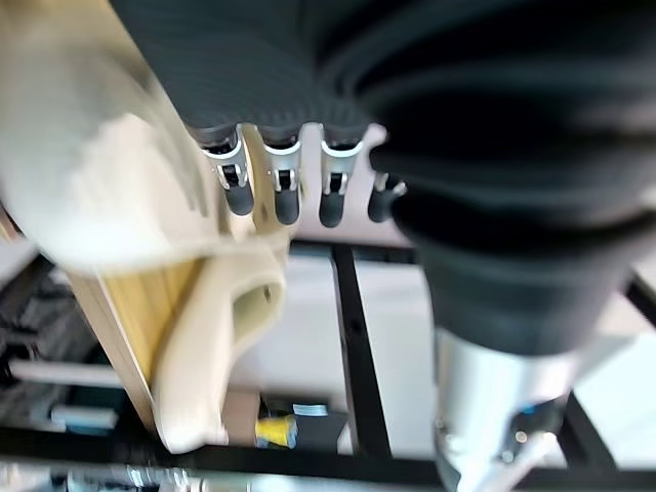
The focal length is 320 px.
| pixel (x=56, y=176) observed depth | 96 mm |
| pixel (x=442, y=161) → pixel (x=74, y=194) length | 109 mm |
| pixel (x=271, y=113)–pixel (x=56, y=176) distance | 73 mm |
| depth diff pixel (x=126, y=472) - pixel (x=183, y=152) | 41 mm |
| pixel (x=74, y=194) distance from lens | 99 mm |
